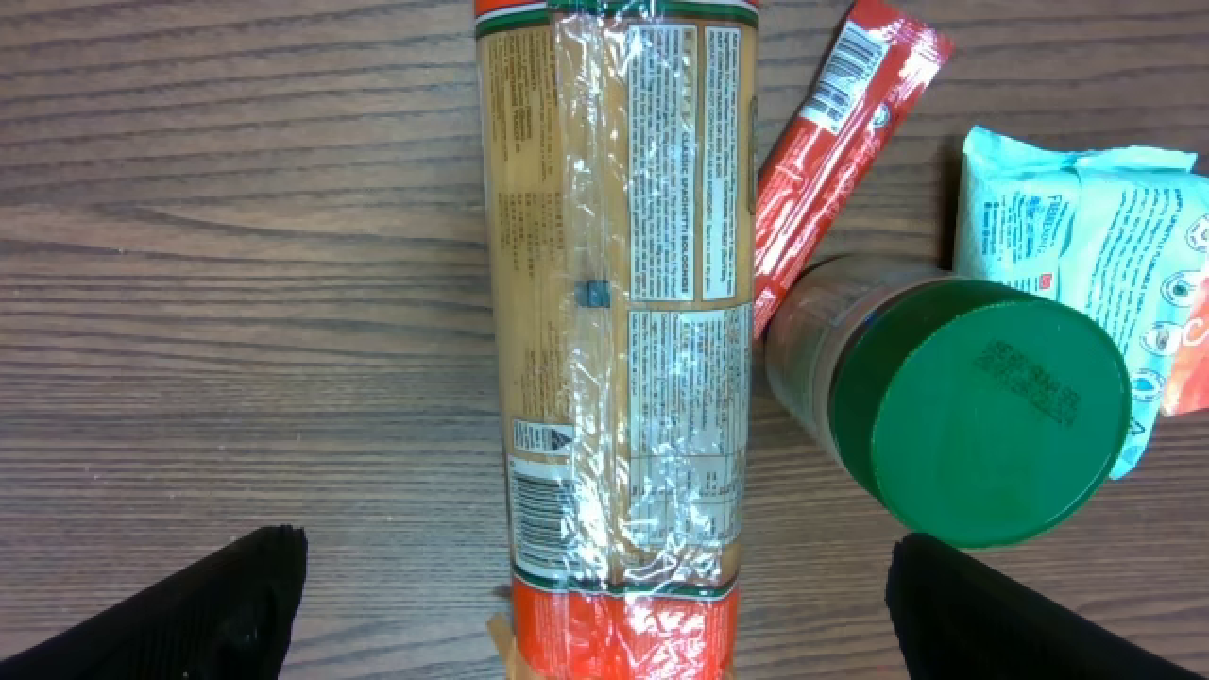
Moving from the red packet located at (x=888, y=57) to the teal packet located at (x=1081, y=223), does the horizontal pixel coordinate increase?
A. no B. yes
B
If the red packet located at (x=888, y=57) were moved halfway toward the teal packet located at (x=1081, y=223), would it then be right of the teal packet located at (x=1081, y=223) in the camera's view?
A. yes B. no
B
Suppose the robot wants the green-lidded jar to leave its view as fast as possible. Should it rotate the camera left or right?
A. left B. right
A
